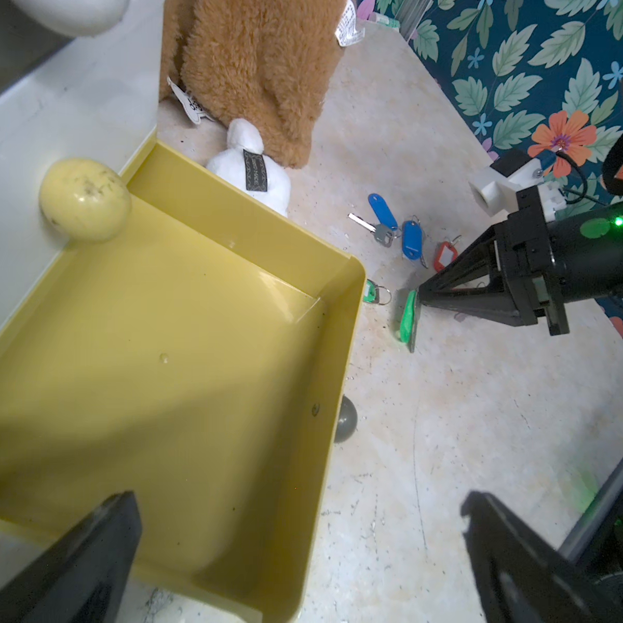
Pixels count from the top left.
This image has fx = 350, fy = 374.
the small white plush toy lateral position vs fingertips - left 2.0 inches
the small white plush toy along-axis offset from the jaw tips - 8.8 inches
